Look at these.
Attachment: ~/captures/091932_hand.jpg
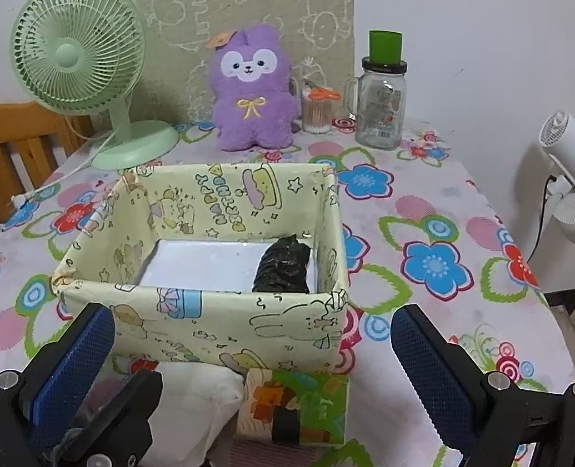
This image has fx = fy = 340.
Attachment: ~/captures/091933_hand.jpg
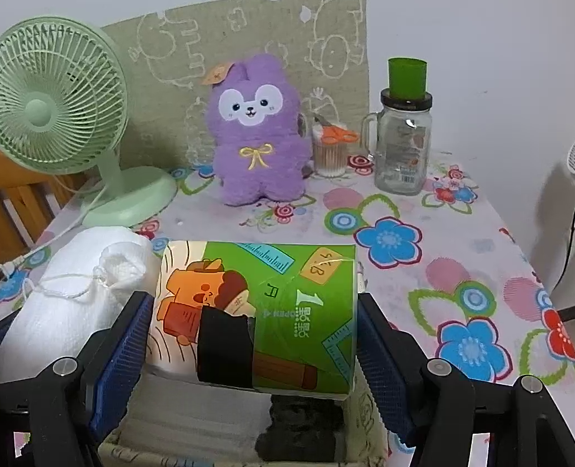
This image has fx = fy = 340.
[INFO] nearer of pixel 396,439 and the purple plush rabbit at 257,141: pixel 396,439
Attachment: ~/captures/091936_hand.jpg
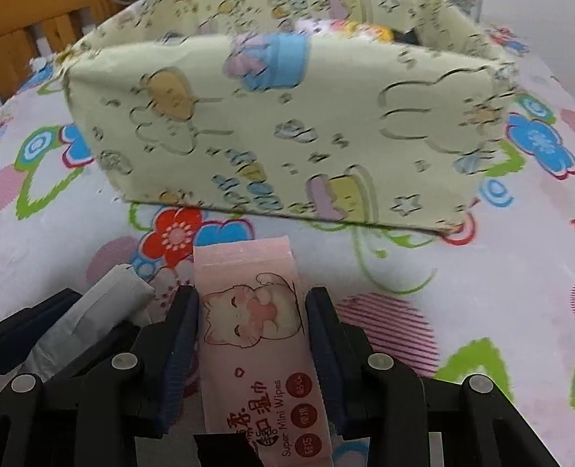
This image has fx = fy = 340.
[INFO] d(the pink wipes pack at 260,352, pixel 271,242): 46 millimetres
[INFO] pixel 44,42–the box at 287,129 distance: 829 millimetres
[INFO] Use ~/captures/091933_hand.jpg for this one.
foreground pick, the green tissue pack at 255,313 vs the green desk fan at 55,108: the green tissue pack
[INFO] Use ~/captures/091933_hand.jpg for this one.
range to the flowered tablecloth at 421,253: 380 millimetres
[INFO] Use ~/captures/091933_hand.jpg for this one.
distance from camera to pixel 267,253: 118 millimetres
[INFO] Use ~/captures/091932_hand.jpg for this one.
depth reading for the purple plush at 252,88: 492 millimetres
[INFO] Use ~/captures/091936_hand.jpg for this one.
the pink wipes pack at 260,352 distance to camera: 110 millimetres
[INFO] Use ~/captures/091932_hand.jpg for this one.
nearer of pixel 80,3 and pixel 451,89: pixel 80,3
